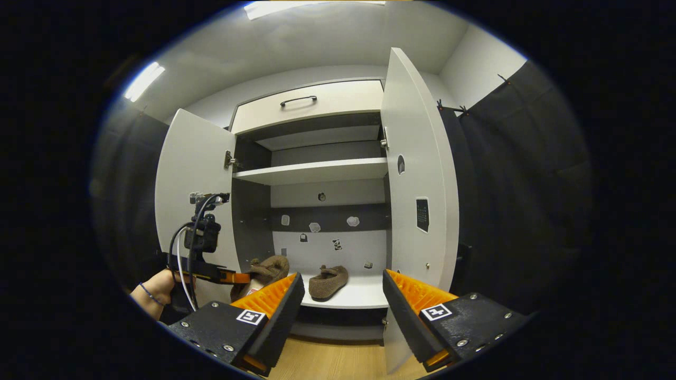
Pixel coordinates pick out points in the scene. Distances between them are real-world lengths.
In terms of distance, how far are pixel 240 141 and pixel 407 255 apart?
0.651 m

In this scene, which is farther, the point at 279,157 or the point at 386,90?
the point at 279,157

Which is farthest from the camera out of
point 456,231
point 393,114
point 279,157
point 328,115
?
point 279,157

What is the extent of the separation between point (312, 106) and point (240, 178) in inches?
14.42

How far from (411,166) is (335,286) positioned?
47.9 centimetres

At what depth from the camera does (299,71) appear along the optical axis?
4.192 feet

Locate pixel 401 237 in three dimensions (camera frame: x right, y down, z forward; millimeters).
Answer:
(124, 97, 308)

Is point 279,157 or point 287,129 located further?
point 279,157

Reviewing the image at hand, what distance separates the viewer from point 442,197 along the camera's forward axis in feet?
0.453

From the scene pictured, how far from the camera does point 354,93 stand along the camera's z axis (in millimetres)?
455

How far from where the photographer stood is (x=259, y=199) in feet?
2.114

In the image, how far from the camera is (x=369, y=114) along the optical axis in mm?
463

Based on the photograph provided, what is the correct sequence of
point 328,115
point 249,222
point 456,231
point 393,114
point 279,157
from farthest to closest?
point 279,157, point 249,222, point 328,115, point 393,114, point 456,231

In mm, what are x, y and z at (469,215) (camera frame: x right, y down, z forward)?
(709, 130, 710)

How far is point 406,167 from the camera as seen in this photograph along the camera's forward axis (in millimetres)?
259

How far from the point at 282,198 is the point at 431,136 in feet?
2.253

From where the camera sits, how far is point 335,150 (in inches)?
28.49

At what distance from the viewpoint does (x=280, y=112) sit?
0.479m

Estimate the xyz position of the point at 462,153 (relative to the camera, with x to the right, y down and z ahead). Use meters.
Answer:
(0.709, -0.265, 0.747)

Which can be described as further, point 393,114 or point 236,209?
point 236,209

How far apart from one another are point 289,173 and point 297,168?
6.4cm

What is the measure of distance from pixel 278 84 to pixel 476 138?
1.806 m

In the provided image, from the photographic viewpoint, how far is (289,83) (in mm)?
1287
